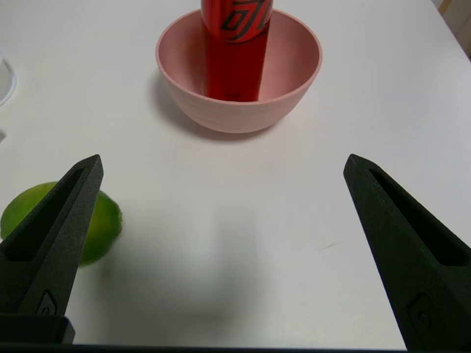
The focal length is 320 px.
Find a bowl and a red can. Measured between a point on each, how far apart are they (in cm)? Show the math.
Bowl: pixel (293, 59), depth ≈ 32.4 cm
Red can: pixel (237, 18), depth ≈ 24.7 cm
Gap in the image plane ≈ 6.8 cm
Depth gap = 32.4 - 24.7 = 7.7 cm
Total distance = √(gap in the image plane² + depth gap²) = √(6.8² + 7.7²) = 10.3 cm
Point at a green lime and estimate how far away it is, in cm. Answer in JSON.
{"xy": [106, 223], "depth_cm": 23.0}
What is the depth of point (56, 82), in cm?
38.5
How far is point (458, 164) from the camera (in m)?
0.30
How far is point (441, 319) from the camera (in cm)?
6.7
